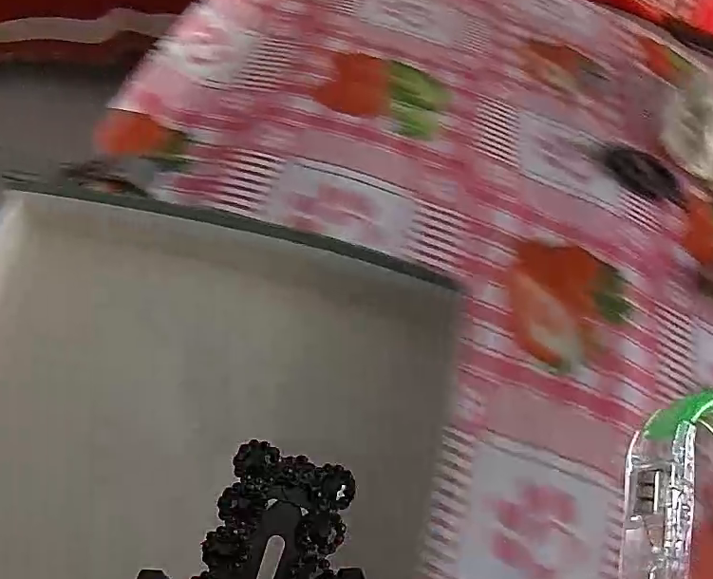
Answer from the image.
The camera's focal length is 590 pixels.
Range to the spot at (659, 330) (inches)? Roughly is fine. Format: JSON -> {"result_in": 12}
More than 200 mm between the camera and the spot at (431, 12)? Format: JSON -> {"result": true}
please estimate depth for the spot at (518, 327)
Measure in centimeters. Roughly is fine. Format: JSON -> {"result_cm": 28}
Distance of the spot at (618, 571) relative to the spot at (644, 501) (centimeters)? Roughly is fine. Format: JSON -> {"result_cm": 14}
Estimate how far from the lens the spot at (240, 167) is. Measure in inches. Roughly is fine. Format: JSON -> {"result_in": 12}
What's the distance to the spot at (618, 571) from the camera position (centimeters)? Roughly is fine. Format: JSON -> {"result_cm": 22}
